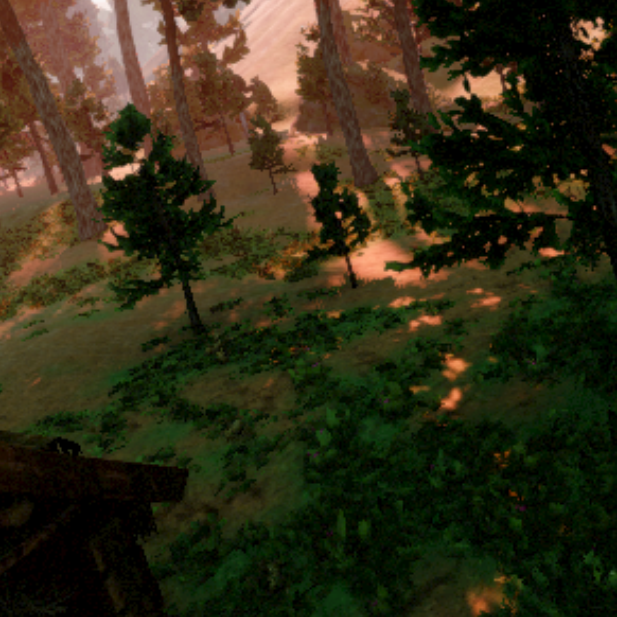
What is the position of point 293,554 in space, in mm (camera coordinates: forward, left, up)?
(10006, 127, -3178)

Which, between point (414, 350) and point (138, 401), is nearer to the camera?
point (414, 350)

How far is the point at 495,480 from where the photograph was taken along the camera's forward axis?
9.39 m

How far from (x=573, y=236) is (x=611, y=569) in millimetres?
4288

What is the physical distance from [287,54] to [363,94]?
30304mm

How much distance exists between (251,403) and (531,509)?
6.71 meters

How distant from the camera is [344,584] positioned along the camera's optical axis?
9239 mm

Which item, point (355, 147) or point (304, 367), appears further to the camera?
point (355, 147)

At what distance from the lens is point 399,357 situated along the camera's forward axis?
1354 cm

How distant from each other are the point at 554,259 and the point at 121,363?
11233 mm

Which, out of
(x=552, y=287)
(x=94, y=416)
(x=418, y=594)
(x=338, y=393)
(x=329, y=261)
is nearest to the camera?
(x=418, y=594)

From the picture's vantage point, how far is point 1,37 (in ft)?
138

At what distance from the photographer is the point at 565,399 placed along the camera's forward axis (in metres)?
10.2

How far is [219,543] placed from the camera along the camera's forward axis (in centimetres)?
1076

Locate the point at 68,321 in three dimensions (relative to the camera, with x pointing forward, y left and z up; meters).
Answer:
(23.22, 7.56, -0.19)

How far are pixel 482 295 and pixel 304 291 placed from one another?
21.0ft

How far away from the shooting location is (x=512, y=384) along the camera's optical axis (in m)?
11.2

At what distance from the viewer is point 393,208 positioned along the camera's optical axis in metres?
25.3

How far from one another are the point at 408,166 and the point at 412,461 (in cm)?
2039

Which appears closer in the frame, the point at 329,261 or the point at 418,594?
the point at 418,594

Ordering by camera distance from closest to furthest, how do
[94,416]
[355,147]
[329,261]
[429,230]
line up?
[429,230] → [94,416] → [329,261] → [355,147]

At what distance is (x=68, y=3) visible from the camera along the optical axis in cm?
6741

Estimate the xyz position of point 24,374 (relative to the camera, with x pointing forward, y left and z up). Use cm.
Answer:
(1920, 726, -149)
